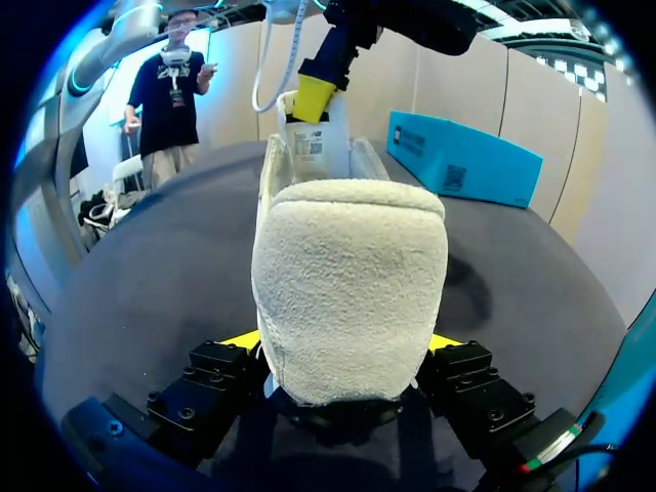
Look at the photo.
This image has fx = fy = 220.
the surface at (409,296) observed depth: 0.060 meters
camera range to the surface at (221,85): 1.260 meters
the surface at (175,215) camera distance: 0.270 meters
